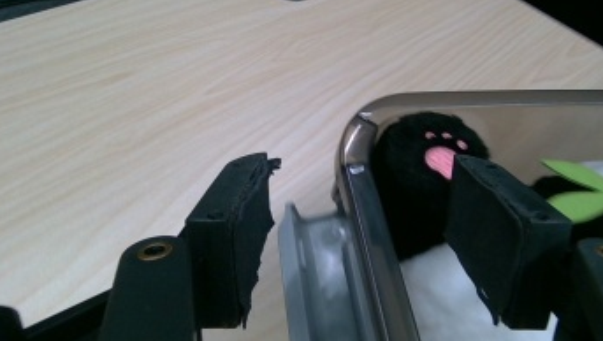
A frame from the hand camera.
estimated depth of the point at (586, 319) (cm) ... 6
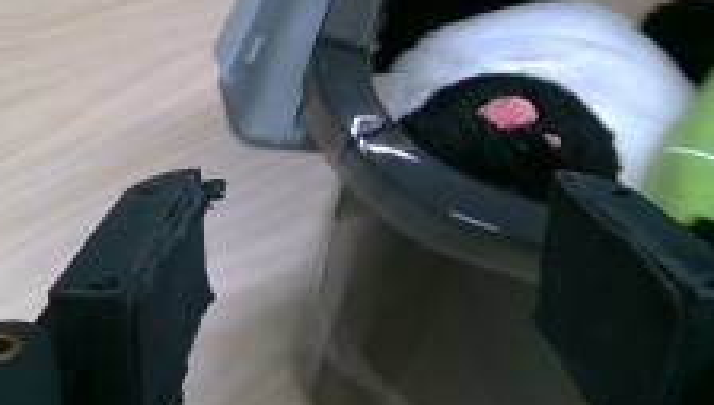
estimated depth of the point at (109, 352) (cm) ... 7
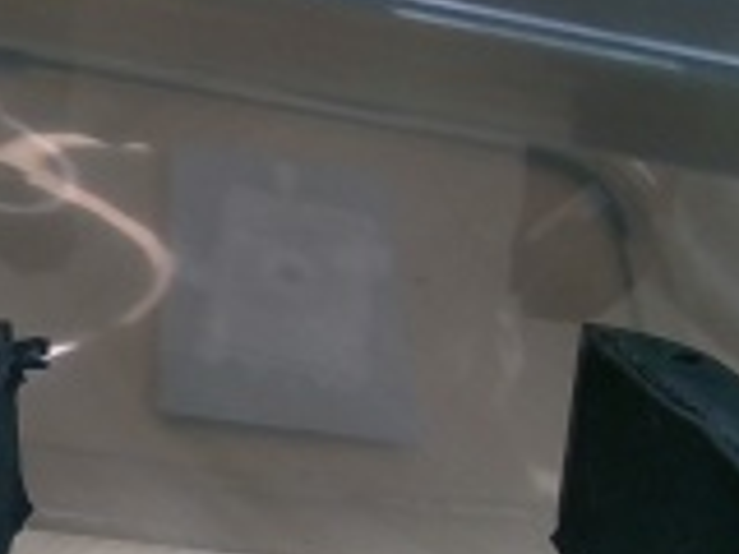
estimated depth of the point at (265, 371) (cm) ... 20
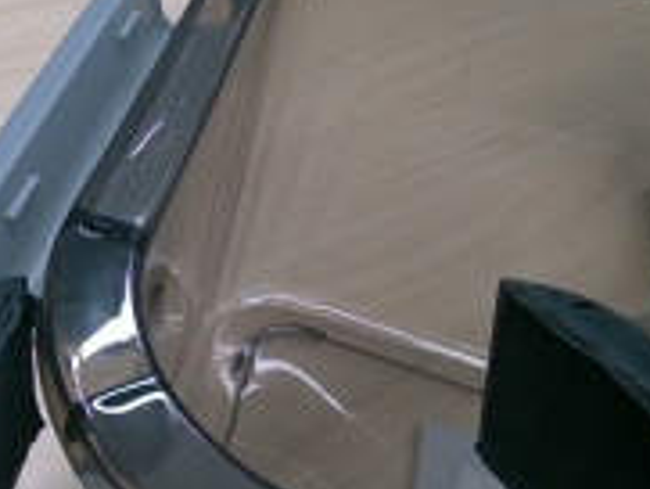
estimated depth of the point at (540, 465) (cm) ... 9
